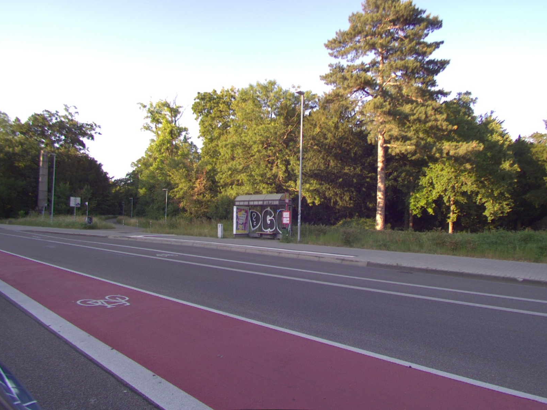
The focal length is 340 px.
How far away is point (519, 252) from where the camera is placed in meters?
13.3

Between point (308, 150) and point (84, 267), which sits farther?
point (308, 150)

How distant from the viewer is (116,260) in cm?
1173

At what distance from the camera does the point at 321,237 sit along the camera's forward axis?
62.8 ft

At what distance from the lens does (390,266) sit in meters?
11.4

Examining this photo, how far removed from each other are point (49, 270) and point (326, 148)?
39.1 metres

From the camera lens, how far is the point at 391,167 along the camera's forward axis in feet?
159

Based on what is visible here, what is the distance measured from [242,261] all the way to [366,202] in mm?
38359

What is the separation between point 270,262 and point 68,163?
194 feet

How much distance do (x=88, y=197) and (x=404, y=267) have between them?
5775cm

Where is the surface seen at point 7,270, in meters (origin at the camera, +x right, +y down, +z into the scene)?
(-6.92, 1.66, 8.88)

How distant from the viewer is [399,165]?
1854 inches

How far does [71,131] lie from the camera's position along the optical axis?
6154 cm

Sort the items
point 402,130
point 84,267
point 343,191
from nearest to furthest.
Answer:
point 84,267
point 402,130
point 343,191

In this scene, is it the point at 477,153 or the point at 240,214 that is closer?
the point at 240,214

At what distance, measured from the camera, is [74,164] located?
59.6 m

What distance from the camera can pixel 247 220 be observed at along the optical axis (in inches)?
960

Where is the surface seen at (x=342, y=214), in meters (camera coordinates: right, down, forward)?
(9.05, 1.16, 44.98)

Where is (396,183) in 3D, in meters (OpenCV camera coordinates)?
(17.57, -2.91, 48.56)

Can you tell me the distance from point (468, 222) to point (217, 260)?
160ft

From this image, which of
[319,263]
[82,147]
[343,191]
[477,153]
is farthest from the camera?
[82,147]

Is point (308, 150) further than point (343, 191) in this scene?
No

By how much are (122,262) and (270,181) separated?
25.0m
